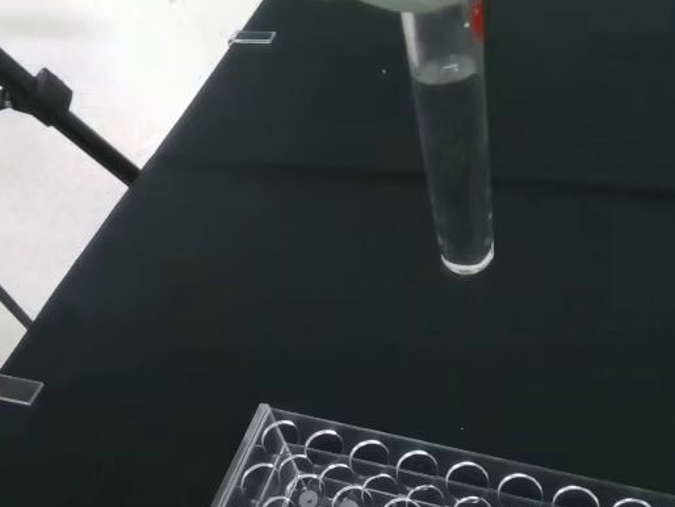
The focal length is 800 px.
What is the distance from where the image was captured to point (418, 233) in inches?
23.12

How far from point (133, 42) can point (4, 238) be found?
64.7cm

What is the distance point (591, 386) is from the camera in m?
0.473

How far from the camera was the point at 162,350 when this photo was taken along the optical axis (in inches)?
21.79

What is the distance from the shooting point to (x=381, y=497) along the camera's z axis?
1.441ft

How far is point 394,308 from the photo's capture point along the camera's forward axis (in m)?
0.542

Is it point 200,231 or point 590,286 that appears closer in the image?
point 590,286

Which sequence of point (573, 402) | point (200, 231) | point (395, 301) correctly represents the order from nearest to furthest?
point (573, 402), point (395, 301), point (200, 231)

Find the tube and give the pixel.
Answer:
(453, 159)

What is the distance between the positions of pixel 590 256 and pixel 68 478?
36.4cm

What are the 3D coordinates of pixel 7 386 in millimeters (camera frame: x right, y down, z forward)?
(-227, 92, 557)

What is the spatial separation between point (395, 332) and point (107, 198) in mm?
1303

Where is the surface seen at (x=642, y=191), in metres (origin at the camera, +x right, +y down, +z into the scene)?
(0.218, -0.045, 0.576)

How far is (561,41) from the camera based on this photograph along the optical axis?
72.5 cm

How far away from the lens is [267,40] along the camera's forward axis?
2.692 ft

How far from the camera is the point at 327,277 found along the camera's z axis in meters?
0.573

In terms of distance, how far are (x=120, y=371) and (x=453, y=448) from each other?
9.35 inches

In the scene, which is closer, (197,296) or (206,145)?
(197,296)
